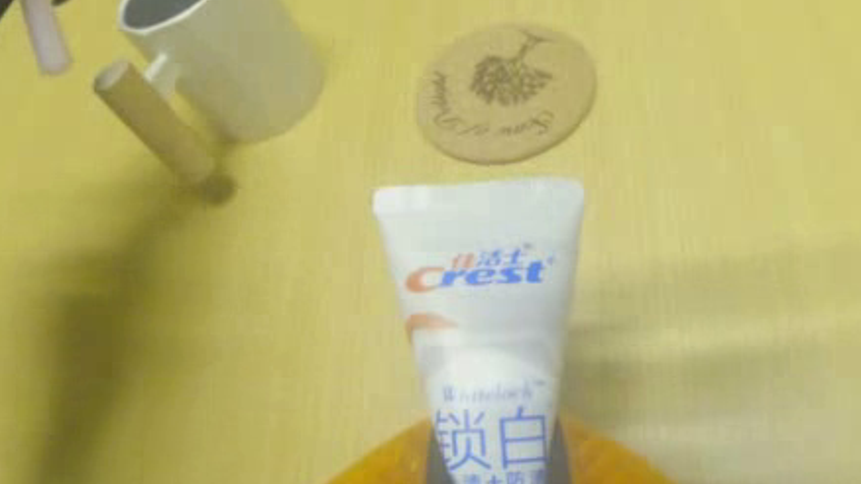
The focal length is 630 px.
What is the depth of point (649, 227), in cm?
26.1
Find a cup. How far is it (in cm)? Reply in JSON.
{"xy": [205, 20], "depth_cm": 27.2}
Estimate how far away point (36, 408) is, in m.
0.264
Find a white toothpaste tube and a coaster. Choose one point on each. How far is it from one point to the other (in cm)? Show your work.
White toothpaste tube: pixel (476, 237), depth ≈ 13.2 cm
Coaster: pixel (512, 75), depth ≈ 32.9 cm
Gap in the image plane ≈ 6.9 cm
Depth gap = 32.9 − 13.2 = 19.7 cm
Straight-line distance = √(gap in the image plane² + depth gap²) = √(6.9² + 19.7²) = 20.9 cm
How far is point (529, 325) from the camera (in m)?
0.128
